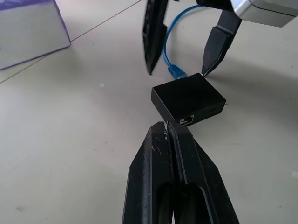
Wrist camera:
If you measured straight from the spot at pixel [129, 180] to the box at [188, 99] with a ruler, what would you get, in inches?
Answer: 4.6
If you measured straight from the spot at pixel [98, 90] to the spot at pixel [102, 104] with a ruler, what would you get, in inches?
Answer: 0.8
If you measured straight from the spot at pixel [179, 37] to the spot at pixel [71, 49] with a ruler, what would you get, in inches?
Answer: 5.6
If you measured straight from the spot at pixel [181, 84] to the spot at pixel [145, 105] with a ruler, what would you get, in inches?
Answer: 1.6
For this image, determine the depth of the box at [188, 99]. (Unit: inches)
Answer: 6.5
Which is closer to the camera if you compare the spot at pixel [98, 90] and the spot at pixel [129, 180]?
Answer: spot at pixel [129, 180]
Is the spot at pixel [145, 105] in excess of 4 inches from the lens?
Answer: yes
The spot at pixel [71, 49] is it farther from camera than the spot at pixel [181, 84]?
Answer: yes
